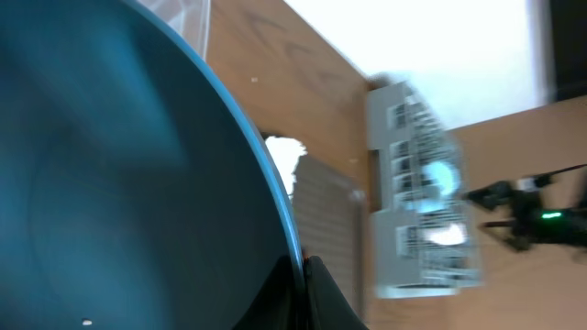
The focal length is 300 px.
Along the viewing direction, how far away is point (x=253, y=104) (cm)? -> 43.6 cm
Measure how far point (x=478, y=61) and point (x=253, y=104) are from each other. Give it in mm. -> 628 mm
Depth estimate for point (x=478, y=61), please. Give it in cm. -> 74.2 cm
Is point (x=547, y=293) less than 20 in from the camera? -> No
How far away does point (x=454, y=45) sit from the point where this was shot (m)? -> 0.681 m
